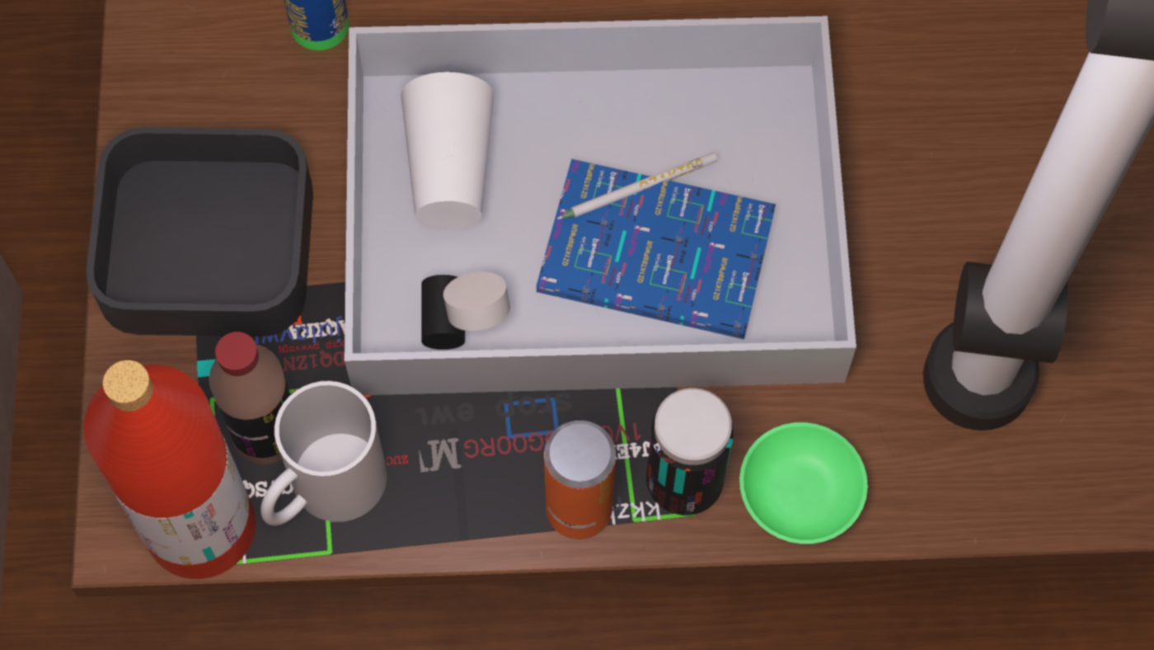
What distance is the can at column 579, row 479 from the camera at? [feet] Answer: 5.2
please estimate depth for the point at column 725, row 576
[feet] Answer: 7.8
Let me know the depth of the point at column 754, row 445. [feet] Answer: 5.6
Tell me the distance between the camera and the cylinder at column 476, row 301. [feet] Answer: 5.6
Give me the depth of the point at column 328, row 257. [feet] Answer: 5.9
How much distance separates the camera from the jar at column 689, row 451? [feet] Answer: 5.2
